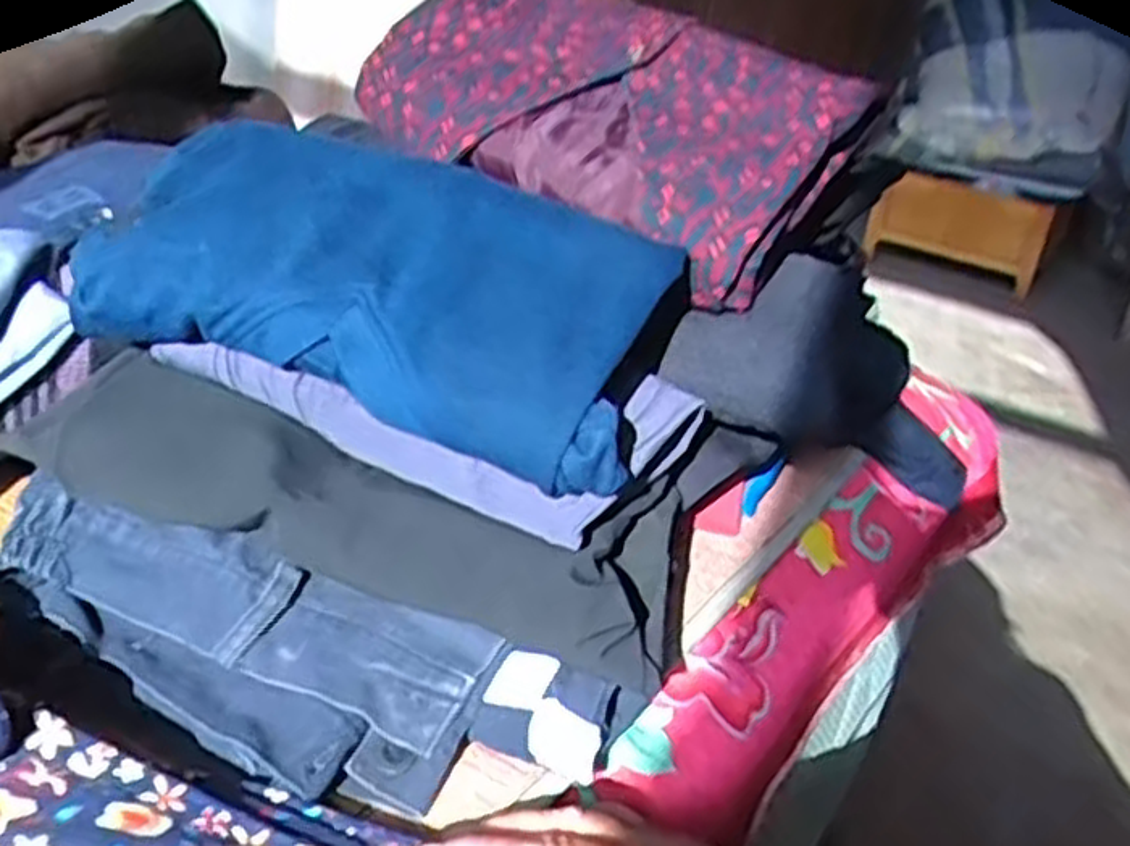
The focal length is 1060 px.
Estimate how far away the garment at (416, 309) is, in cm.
49.6
